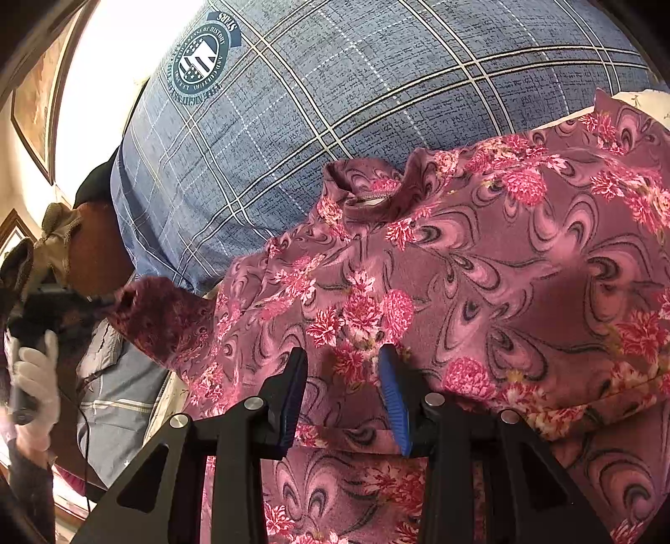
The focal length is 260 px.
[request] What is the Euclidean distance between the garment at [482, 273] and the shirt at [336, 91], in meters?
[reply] 0.206 meters
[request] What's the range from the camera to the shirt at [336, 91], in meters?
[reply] 0.189 meters
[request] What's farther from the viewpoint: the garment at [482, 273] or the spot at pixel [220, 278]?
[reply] the spot at pixel [220, 278]
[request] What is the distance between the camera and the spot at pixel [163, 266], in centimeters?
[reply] 43.5 centimeters
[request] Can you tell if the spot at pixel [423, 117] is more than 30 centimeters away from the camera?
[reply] no
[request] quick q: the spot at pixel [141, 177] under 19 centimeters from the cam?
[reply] no
